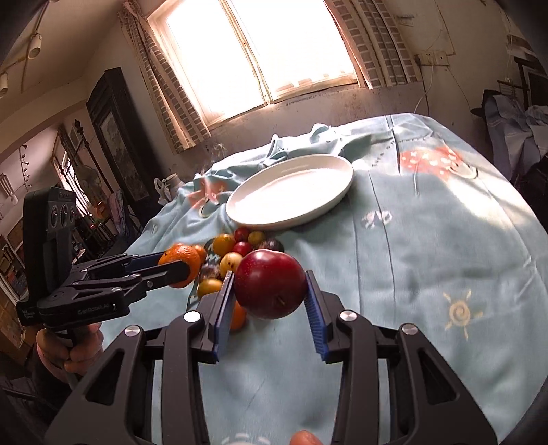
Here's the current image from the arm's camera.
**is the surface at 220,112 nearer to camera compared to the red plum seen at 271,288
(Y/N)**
N

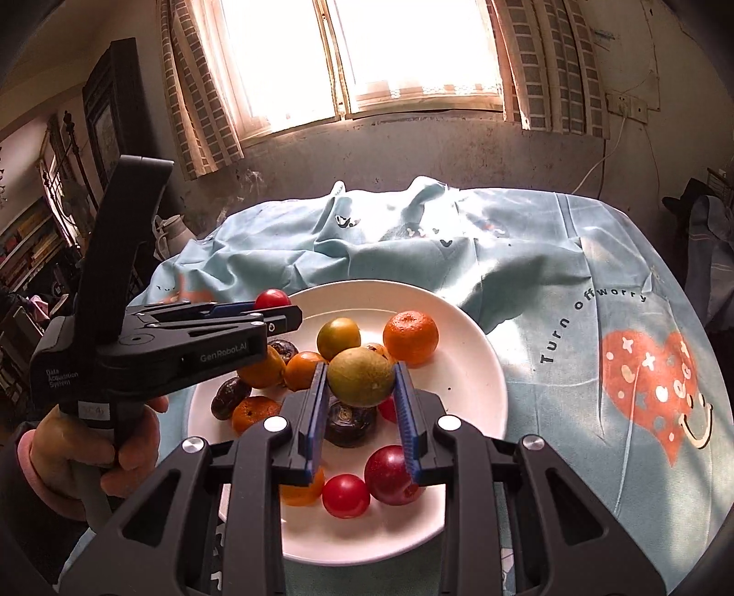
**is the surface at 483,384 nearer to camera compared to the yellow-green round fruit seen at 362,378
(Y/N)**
N

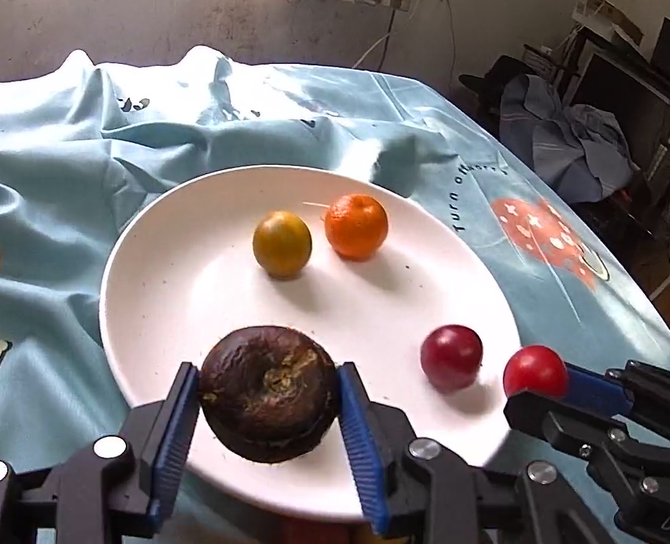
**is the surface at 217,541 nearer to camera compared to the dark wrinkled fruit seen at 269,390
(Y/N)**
N

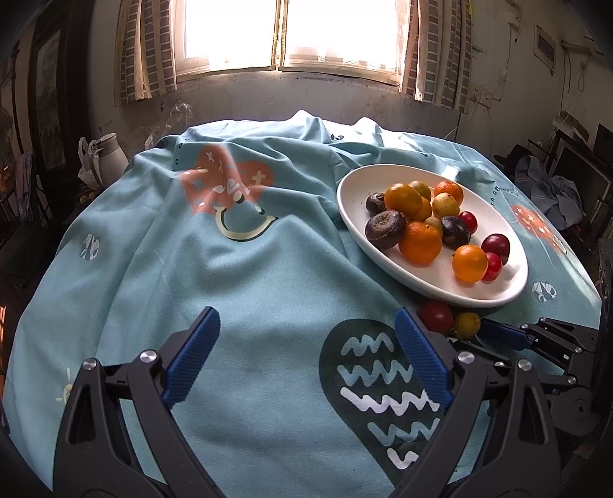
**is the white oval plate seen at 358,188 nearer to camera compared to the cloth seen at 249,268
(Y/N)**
N

